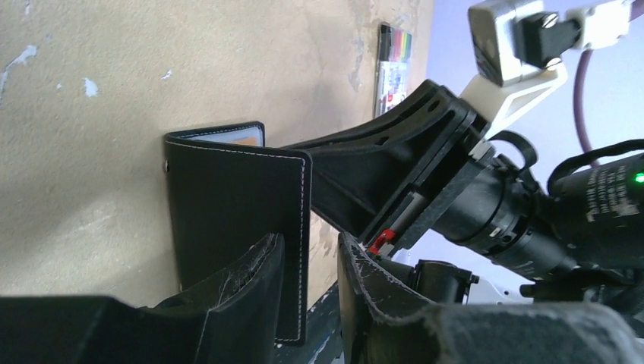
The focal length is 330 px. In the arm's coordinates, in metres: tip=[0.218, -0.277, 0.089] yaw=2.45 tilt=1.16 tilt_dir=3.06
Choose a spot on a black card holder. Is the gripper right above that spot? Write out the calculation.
Black card holder: at (238, 183)
Going straight down, the gripper lands at: (304, 239)
Gap right in the image ≈ -0.008 m
Gap up in the image ≈ 0.023 m
Image right, in the arm's axes = (cos(yaw), sin(yaw)) = (cos(2.45), sin(2.45)) = (-0.770, 0.638)
Image up, in the arm's axes = (-sin(yaw), cos(yaw)) = (-0.638, -0.770)
Move = gap right × image right + gap up × image up = -0.008 × (-0.770, 0.638) + 0.023 × (-0.638, -0.770) = (-0.009, -0.023) m
Goal = tip + move = (0.218, -0.277) + (-0.009, -0.023) = (0.209, -0.300) m
Length of the move = √((-0.009)² + (-0.023)²) = 0.025 m
Lined up (within 0.02 m)? 0.025 ≥ 0.02, so no
